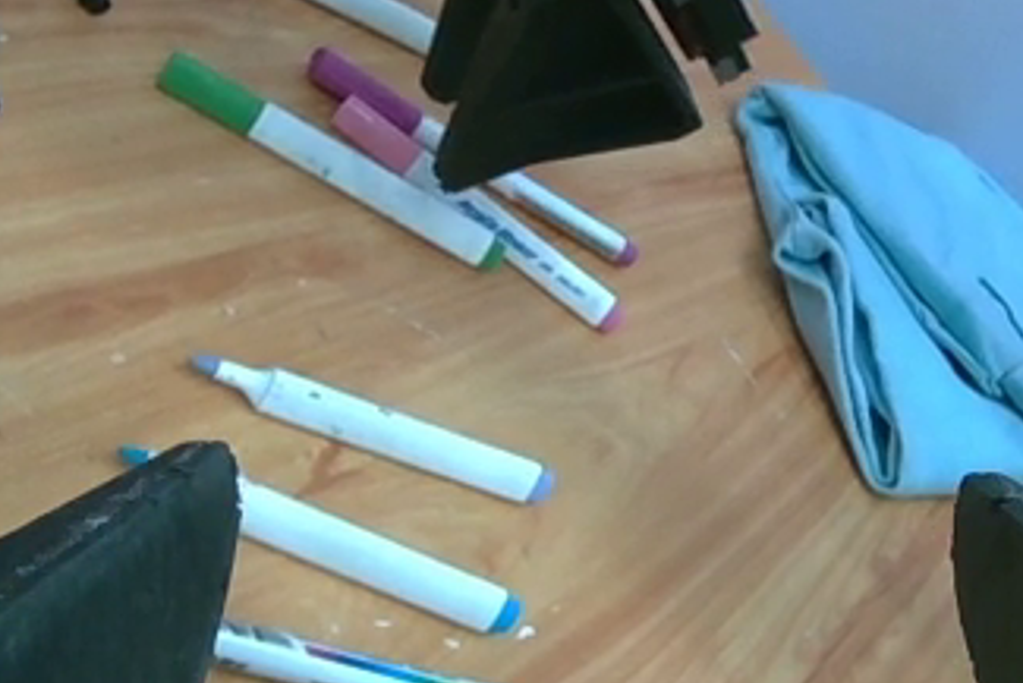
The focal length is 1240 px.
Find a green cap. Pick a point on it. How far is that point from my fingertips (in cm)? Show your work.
Where the fingertips would meet: pixel (589, 488), depth: about 14.9 cm
Green cap: pixel (187, 80), depth: about 36.6 cm
Forward = object depth - fingertip depth = 36.6 - 14.9 = 21.7 cm
Right of the fingertips: about -12.1 cm
Down from the fingertips: about -9.5 cm
Total distance = sqrt(forward^2 + right^2 + down^2) = sqrt(21.7^2 + (-12.1)^2 + (-9.5)^2) = 26.6 cm
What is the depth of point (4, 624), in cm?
9.3
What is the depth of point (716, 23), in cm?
31.3
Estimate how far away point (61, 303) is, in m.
0.302
